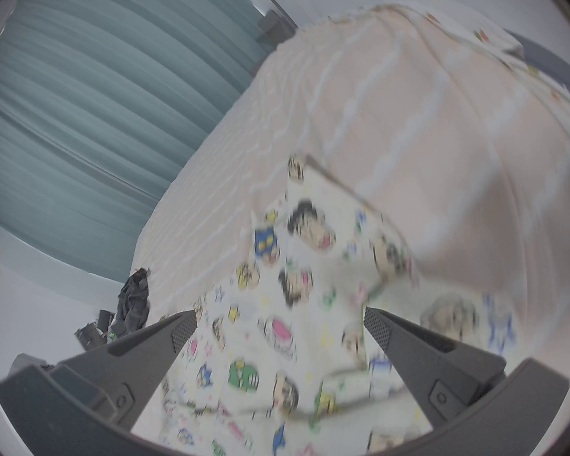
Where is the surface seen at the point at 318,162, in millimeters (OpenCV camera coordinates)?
(46, -90, 237)

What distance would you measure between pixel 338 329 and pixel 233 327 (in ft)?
0.506

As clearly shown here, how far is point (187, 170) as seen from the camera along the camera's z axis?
3.017 ft

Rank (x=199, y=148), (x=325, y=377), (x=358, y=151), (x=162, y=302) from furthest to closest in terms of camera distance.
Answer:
(x=199, y=148) > (x=162, y=302) > (x=358, y=151) > (x=325, y=377)

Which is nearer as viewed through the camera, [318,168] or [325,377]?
[325,377]

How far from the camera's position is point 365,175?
0.590 ft

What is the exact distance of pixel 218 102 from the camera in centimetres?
110.8

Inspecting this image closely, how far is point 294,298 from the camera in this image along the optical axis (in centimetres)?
18.8

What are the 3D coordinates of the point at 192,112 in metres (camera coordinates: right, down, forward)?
(-0.680, -0.858, 1.082)

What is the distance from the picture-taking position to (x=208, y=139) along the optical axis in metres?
0.901

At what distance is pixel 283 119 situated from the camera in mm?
335

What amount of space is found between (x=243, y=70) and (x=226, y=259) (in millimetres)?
1401

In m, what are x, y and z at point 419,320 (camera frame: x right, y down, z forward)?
(0.095, 0.065, 0.102)

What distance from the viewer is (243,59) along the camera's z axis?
0.959m

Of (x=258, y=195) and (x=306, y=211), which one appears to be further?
(x=258, y=195)

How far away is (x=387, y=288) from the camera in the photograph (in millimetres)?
130

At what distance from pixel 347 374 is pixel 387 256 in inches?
4.30

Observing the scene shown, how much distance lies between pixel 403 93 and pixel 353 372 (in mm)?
270

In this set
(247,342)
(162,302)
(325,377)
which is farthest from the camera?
(162,302)

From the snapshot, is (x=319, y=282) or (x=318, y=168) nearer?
(x=319, y=282)

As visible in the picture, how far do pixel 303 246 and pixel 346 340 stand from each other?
10.2 centimetres

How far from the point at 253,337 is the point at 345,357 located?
0.395 feet

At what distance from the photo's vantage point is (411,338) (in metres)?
0.053
